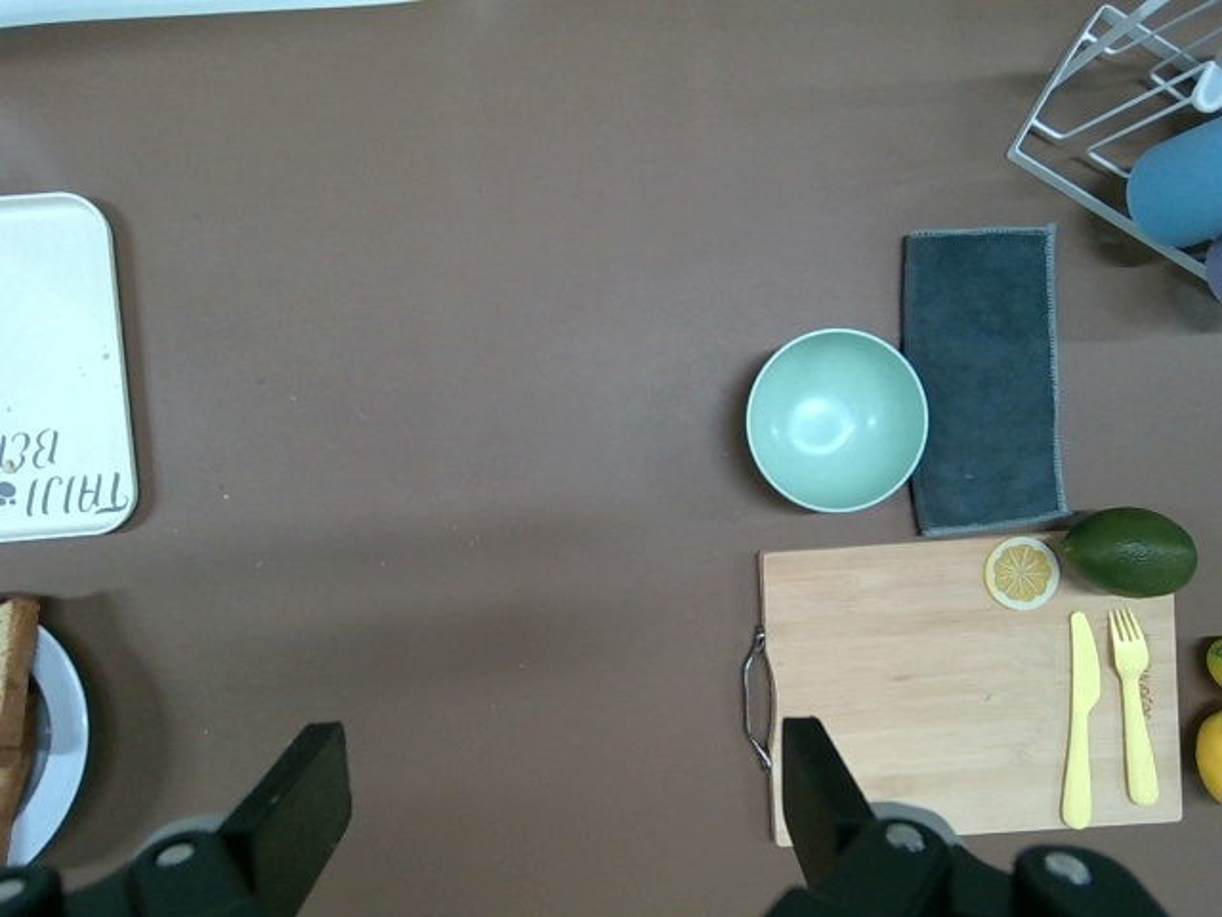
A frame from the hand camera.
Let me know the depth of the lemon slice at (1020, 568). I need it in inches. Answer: 22.7 inches
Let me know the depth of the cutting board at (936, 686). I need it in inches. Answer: 22.9 inches
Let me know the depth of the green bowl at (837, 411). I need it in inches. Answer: 22.6 inches
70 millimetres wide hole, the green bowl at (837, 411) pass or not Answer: No
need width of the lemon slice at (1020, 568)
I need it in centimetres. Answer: 5.7 centimetres
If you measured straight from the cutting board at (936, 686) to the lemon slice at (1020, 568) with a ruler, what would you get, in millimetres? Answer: 114 millimetres
